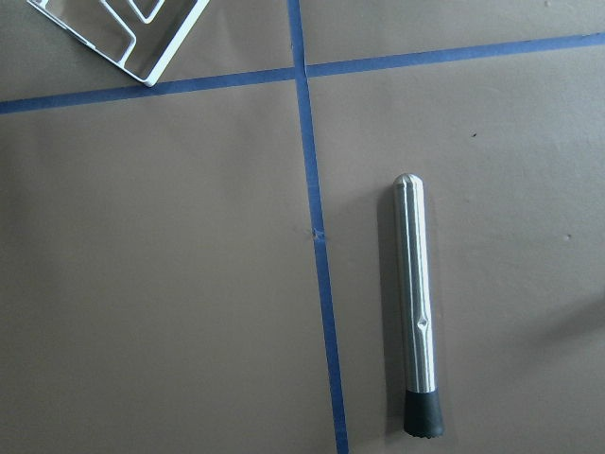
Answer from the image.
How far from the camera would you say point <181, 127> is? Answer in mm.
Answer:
Point <181, 127> sits about 361 millimeters away.
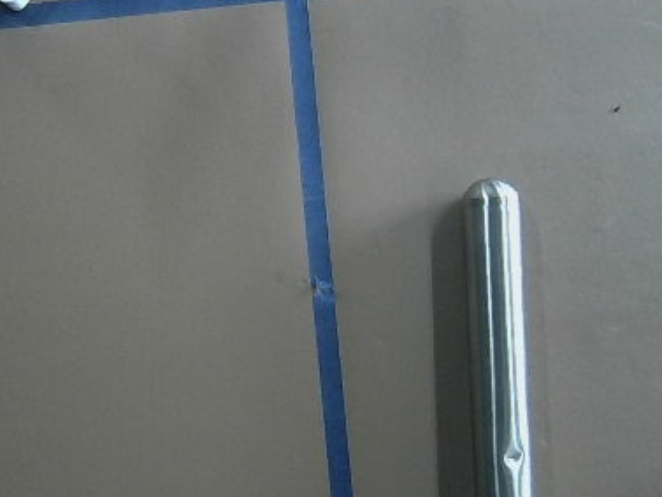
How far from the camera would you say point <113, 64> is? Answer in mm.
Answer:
Point <113, 64> sits about 358 millimeters away.
